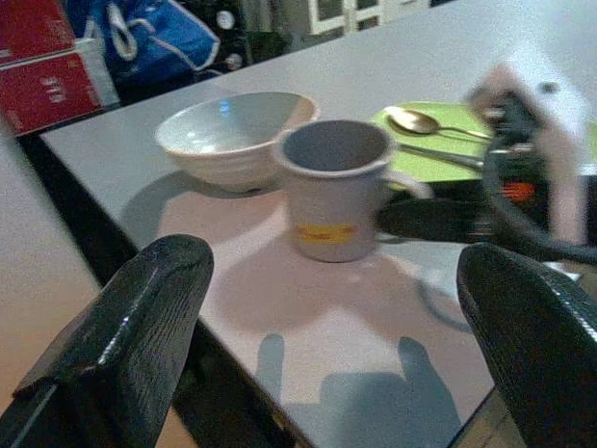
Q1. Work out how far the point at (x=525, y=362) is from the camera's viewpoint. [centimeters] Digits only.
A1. 7.4

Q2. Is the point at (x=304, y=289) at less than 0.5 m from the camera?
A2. Yes

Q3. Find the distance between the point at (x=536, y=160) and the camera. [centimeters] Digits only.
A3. 17.4

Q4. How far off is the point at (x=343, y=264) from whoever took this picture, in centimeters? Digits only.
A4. 27.4

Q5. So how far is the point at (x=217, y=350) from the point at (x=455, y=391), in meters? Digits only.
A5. 0.140

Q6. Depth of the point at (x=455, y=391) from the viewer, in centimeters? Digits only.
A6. 19.4

